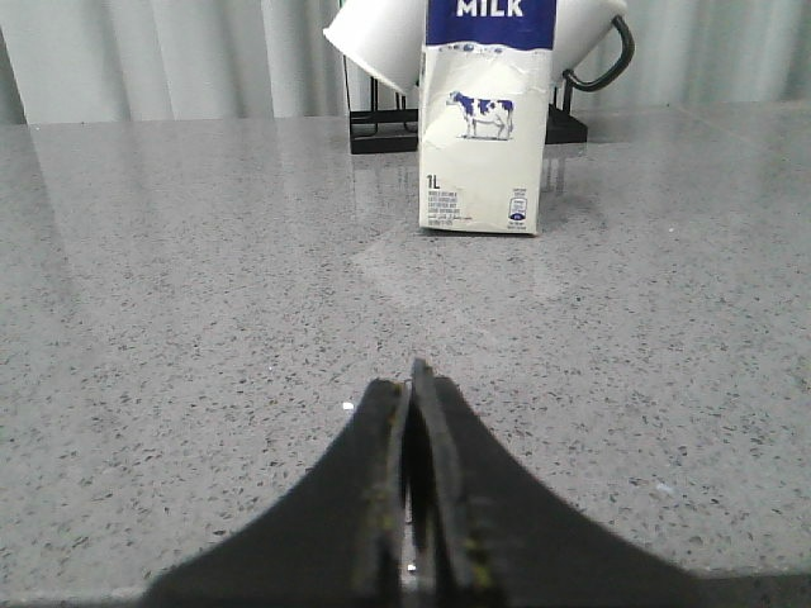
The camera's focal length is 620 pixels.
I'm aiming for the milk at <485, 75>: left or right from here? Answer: The answer is right.
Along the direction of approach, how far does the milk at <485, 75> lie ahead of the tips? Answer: About 26.5 cm.
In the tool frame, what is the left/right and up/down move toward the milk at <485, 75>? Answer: It's 4.8 cm right and 5.6 cm up in the gripper's frame.
